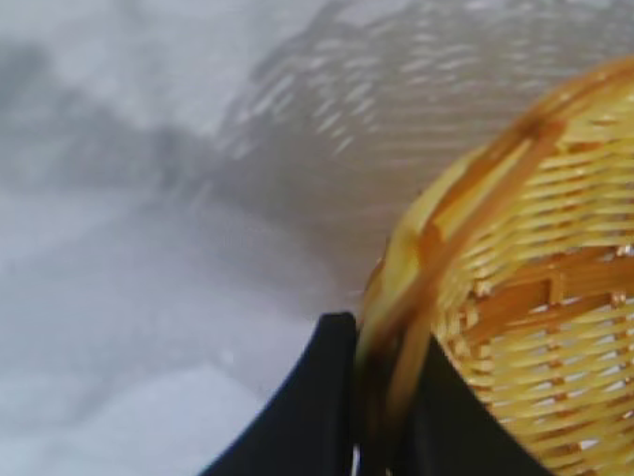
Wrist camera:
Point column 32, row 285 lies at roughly 144 mm from the camera.
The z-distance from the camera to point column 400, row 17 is 156 mm.
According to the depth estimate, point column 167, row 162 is 146 mm from the camera.
